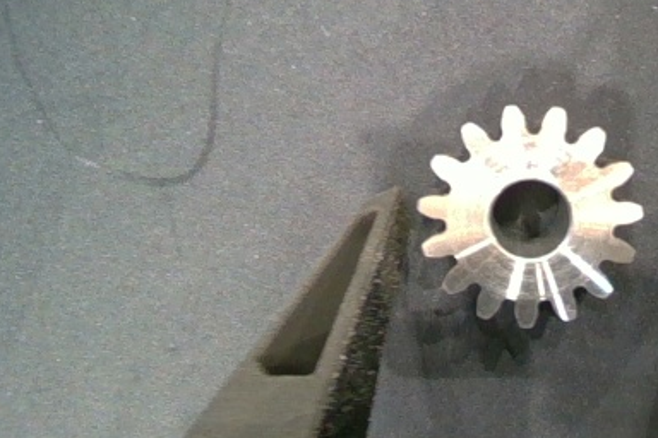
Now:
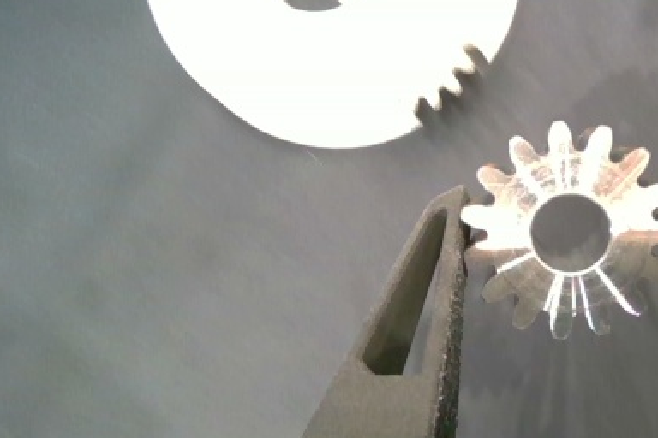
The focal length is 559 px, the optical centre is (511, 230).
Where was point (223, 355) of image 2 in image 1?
out of view
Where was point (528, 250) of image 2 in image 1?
moved
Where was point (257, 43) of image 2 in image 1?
out of view
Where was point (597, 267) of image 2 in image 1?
moved
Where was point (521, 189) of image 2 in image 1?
moved
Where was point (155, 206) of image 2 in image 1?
out of view
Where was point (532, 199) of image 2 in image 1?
moved
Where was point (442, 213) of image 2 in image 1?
on the gripper
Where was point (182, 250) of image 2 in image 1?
out of view
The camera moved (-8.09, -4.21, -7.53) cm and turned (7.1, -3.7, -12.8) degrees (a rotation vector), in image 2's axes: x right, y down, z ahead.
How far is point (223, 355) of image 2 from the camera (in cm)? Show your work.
In image 1: out of view, so can't triangulate
Depth ~ 22.1 cm
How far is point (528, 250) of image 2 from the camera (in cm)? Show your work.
In image 1: it moved, so can't triangulate
Depth ~ 10.3 cm
